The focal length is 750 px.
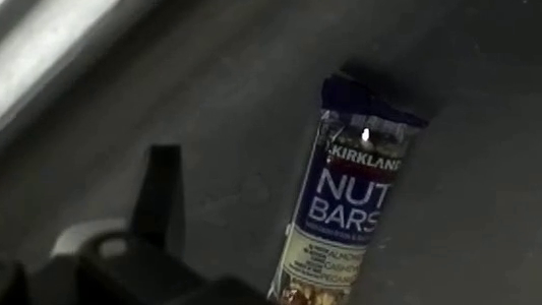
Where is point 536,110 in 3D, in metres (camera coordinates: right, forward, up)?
(0.111, 0.316, 0.018)

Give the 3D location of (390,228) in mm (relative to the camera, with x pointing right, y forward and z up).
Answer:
(54, 344, -34)

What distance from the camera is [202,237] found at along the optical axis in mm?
349

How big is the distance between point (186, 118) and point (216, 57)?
0.103ft

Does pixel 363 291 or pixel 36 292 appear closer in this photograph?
pixel 36 292

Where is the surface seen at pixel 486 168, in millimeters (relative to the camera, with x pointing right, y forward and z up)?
(93, 329, -6)

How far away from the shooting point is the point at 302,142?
0.33 meters

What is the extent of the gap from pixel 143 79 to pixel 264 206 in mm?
80

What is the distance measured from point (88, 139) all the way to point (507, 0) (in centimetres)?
18.5

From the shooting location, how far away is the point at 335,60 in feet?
1.02

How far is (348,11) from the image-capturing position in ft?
0.98

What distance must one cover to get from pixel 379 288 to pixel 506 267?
58mm

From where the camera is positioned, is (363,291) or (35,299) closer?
(35,299)

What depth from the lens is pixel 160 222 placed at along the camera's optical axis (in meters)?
0.13

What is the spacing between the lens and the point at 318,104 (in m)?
0.32

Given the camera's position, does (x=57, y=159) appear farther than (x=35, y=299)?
Yes

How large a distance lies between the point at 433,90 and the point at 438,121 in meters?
0.01

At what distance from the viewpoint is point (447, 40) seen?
12.00 inches

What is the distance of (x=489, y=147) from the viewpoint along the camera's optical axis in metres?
0.33

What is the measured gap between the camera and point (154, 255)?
11.6 centimetres

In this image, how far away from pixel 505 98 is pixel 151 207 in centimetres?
22.1
